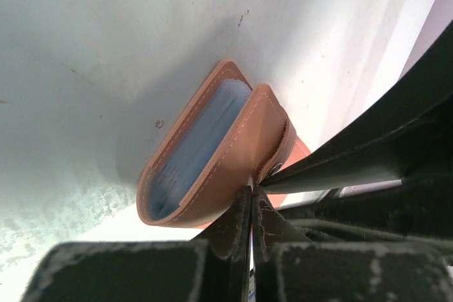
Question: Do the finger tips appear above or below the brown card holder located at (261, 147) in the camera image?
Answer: below

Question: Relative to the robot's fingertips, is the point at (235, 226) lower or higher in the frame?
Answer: lower

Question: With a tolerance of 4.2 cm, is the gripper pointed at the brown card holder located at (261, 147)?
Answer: yes

